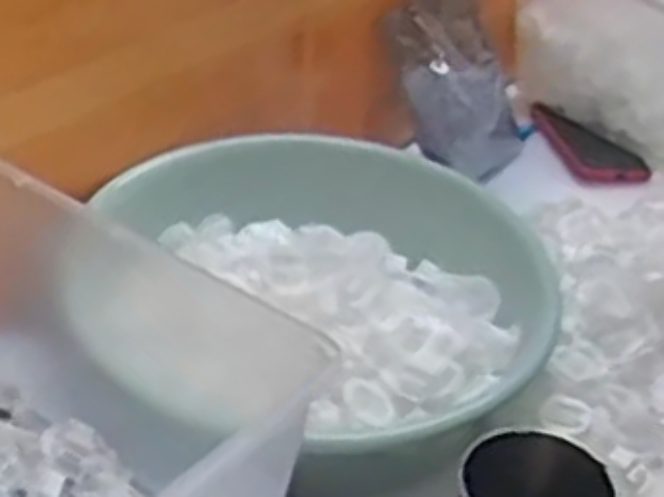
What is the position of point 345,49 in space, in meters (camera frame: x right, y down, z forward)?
(0.011, -0.158, 0.993)

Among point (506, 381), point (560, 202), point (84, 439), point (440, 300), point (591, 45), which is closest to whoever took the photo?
point (84, 439)

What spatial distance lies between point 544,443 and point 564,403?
0.117m

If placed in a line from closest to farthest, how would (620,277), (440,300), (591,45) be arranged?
(440,300) → (620,277) → (591,45)

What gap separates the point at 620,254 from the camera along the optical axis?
37.01 inches

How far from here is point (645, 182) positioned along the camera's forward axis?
1074mm

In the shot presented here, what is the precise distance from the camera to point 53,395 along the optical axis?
0.718 metres

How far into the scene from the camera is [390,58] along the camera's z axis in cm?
98.4

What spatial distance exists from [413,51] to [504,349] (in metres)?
0.313

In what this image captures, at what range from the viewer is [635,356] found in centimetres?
86.4

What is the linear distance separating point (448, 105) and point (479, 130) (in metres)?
0.041

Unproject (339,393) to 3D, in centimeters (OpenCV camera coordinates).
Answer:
(0.4, 8.1, 70.3)

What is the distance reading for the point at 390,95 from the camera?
1.020 m

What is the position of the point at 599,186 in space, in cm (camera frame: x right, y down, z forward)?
(22.5, -5.2, 106.1)

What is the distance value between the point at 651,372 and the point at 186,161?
34.7cm

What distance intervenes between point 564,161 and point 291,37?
0.261 meters

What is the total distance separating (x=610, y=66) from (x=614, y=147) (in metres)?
0.098

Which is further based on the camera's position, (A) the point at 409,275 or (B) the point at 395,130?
(B) the point at 395,130

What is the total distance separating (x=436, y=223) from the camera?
0.849 metres

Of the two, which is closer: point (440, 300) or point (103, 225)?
point (103, 225)

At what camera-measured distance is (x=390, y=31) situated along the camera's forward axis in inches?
38.21

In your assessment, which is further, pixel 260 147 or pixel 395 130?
pixel 395 130

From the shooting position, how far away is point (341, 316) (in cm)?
75.6
